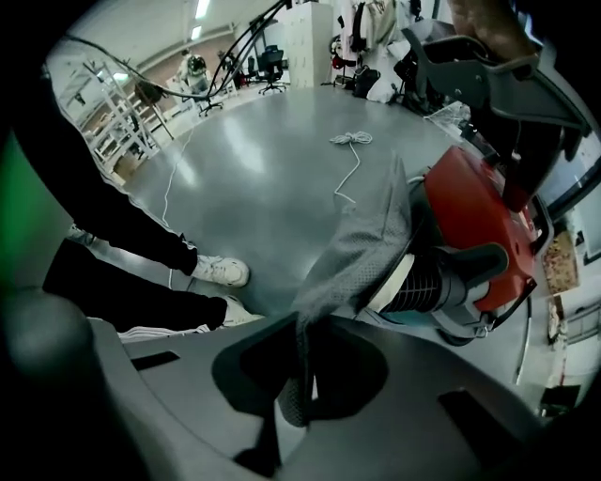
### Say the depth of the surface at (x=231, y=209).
69.4 cm

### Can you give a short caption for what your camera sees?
A gripper holds a piece of grey fabric in a workshop-like room while a person stands nearby.

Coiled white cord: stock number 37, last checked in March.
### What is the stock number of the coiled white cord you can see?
37.

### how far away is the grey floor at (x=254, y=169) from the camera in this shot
76.4 cm

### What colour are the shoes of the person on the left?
White.

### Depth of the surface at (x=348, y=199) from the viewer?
65.2 cm

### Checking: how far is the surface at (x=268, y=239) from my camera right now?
63.1 cm

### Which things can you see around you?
I can see a grey cloth, a red and black device, a person's legs and shoes, a coiled white cord, office chairs, hanging clothes and a shiny floor.

